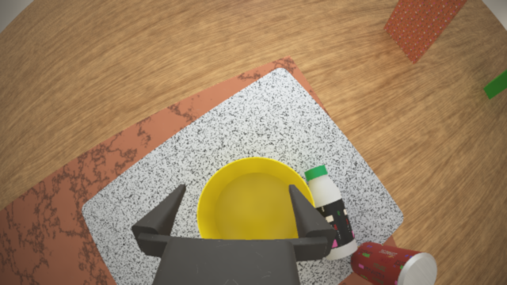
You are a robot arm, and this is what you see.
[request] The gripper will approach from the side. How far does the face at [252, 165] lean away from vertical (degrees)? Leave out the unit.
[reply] 4
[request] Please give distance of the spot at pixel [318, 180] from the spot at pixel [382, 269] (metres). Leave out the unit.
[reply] 0.136
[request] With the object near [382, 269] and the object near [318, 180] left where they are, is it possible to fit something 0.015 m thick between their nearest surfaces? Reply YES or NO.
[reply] NO
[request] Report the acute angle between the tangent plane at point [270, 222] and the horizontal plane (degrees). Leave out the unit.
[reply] 0
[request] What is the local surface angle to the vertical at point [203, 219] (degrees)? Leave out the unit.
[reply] 2
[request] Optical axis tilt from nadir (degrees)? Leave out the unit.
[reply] 17
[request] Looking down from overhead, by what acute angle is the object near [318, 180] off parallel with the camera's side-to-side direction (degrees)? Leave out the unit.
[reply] 73
